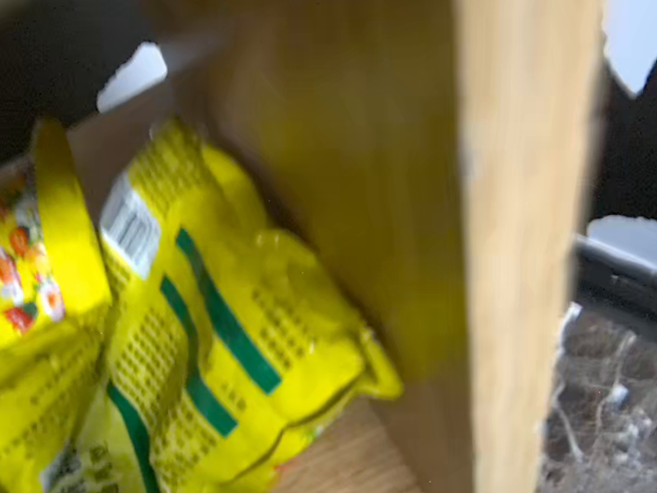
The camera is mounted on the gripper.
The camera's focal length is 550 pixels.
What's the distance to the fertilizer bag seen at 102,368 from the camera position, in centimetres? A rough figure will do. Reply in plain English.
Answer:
The estimated depth of the fertilizer bag seen at 102,368 from the camera is 13 centimetres.
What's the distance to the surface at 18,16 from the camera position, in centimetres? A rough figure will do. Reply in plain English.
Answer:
The estimated depth of the surface at 18,16 from the camera is 35 centimetres.
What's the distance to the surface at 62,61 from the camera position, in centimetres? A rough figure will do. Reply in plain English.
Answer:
The estimated depth of the surface at 62,61 from the camera is 38 centimetres.
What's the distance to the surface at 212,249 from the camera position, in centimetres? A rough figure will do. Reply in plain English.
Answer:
The estimated depth of the surface at 212,249 from the camera is 13 centimetres.
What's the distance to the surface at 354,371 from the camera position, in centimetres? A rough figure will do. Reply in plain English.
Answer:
The estimated depth of the surface at 354,371 from the camera is 11 centimetres.
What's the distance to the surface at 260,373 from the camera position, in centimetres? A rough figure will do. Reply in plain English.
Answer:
The estimated depth of the surface at 260,373 from the camera is 11 centimetres.
